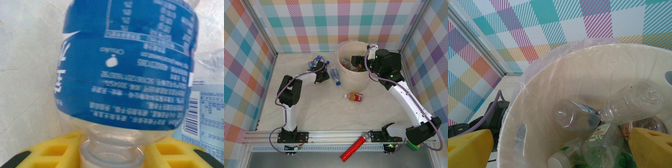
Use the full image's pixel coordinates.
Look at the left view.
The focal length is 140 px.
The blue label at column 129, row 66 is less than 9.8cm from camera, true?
yes
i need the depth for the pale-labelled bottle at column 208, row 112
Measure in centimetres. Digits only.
8.6
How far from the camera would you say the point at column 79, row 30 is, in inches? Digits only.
2.4
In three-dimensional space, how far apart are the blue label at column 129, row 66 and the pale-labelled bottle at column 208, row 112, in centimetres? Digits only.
6.8
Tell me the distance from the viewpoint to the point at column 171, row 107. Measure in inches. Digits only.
2.4
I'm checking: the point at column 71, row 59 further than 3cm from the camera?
yes
